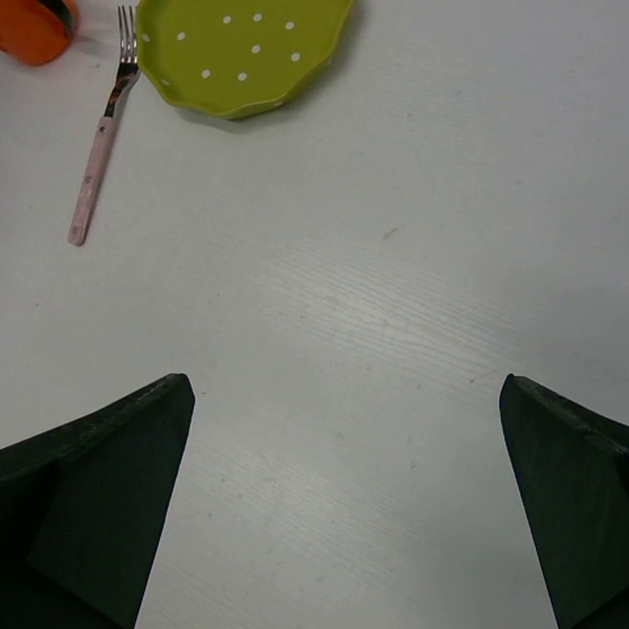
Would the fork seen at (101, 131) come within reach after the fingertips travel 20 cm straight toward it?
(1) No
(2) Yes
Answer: 1
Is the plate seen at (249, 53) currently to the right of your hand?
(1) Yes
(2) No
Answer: 2
